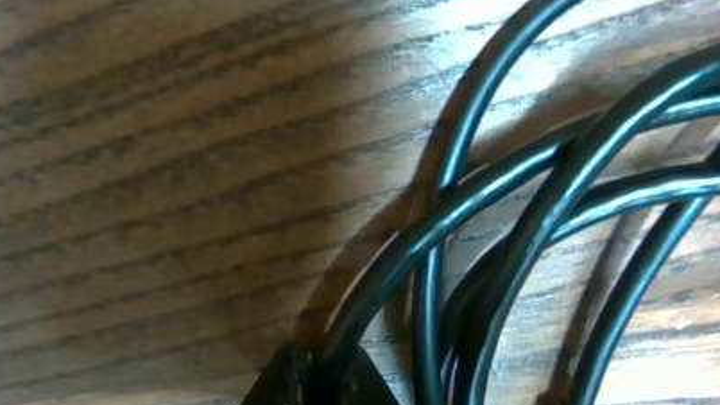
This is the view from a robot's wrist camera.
How much distance separates the camera from the surface at [634, 122]?

Depth: 8.1cm.

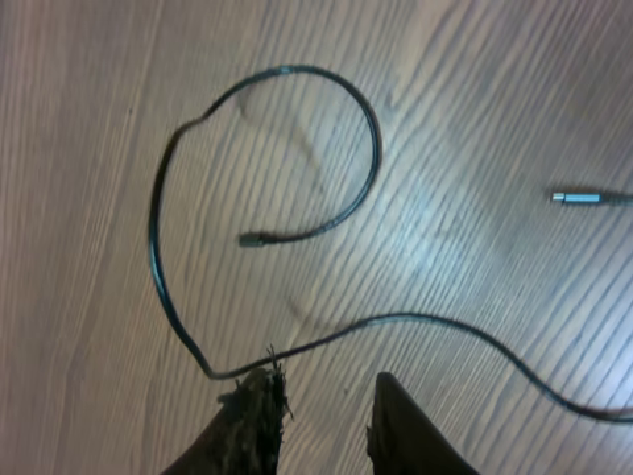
How much distance separates the camera from the surface at [129, 62]?

Depth: 37.4cm.

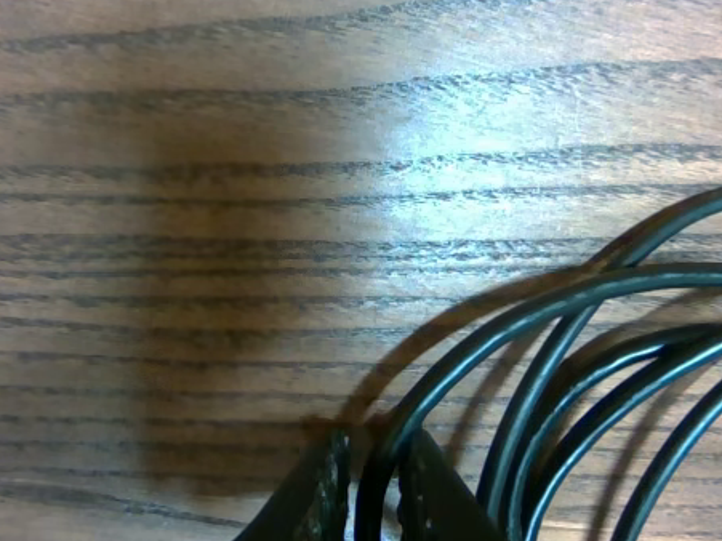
How much distance separates the camera from the surface at [418, 146]?

Depth: 9.1cm.

